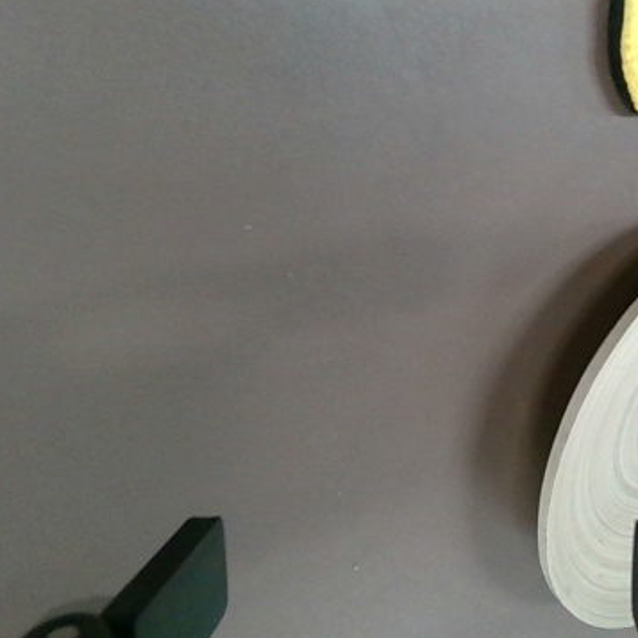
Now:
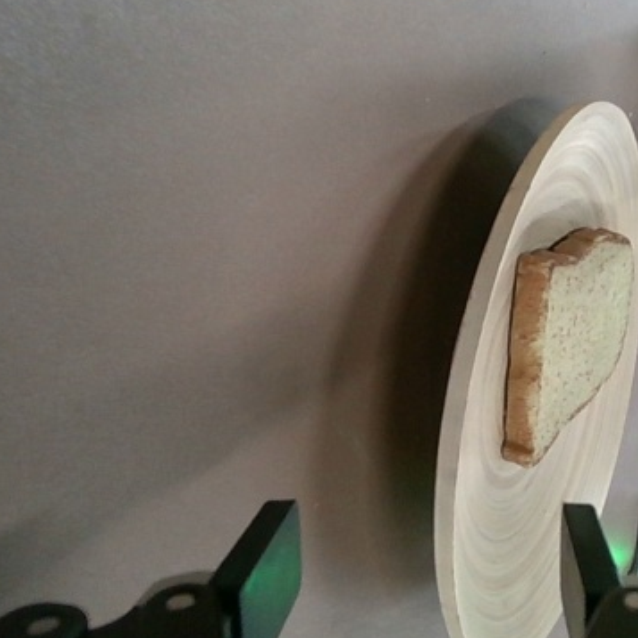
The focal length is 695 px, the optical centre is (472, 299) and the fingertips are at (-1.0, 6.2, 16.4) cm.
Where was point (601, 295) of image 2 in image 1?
out of view
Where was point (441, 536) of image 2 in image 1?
[543, 502]
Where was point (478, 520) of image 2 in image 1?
[597, 506]
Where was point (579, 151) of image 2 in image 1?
out of view
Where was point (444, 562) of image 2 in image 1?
[542, 521]
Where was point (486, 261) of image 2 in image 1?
[633, 311]
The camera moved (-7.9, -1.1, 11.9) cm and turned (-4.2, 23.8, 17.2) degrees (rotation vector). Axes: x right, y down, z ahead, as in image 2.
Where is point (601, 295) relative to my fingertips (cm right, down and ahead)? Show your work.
Match in image 1: out of view, so can't triangulate
Estimated depth ≈ 37.5 cm
Right of the camera = (x - centre x) × depth / focal length = (601 - 472) × 37.5 / 695 = 7.0 cm
Down from the camera = (y - centre y) × depth / focal length = (295 - 299) × 37.5 / 695 = -0.2 cm
Offset = (right, down, depth) - fingertips = (7.0, -0.2, 37.5) - (-1.0, 6.2, 16.4) = (8.0, -6.4, 21.1) cm
Between the fingers? no
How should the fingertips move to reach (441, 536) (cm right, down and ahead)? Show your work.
Match in image 1: (543, 502)
Lens distortion: small
Corrected for the turn = (543, 502) rotated by (4.2, -23.8, -17.2) degrees = (304, 466)
Shift in x = 304 - 441 = -137 px
Pixels from centre = 304 - 472 = -168 px
Depth = (focal length × move right - pixels from centre × move ahead) / shift = (695 × (-7.9) - (-168) × 11.9) / (-137) = (-5490.5 - (-1999.2)) / (-137) = -3491.3 / (-137) = 25.5 cm
Right of the camera = (x - centre x) × depth / focal length = (441 - 472) × 25.5 / 695 = -1.1 cm
Down from the camera = (y - centre y) × depth / focal length = (536 - 299) × 25.5 / 695 = 8.7 cm
Offset = (right, down, depth) - fingertips = (-1.1, 8.7, 25.5) - (-1.0, 6.2, 16.4) = (-0.1, 2.5, 9.1) cm
Between the fingers? no
